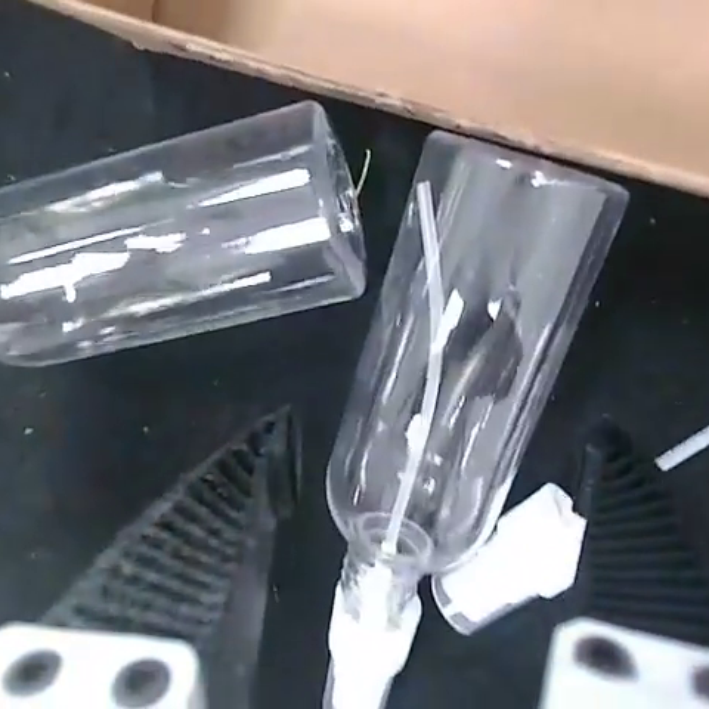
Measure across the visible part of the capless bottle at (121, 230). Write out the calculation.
Real span ≈ 4.1 cm
Endpoints: (105, 158), (148, 343)
Span in the image = √((148 - 105)² + (343 - 158)²) = 190 px
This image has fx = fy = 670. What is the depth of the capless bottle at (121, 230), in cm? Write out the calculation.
Distance = focal length · real span / span in the image = 670 · 4.1 / 190 = 14.5 cm
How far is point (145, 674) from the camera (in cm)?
8.1
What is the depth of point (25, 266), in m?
0.140
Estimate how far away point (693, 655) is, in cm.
7.5
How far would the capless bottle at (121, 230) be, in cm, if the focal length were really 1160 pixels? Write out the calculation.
Distance = focal length · real span / span in the image = 1160 · 4.1 / 190 = 25.0 cm
